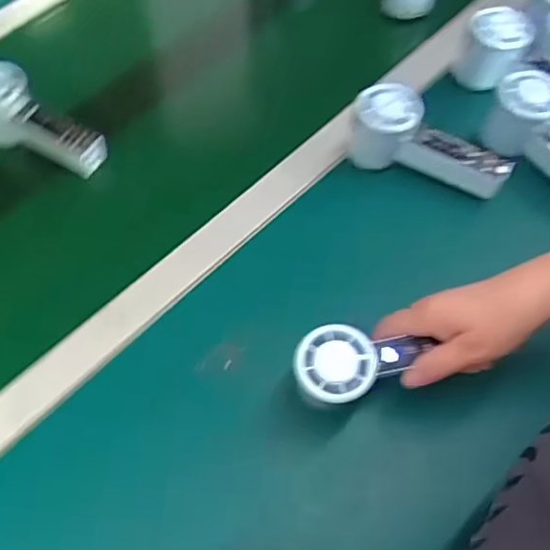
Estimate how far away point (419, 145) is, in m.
0.549
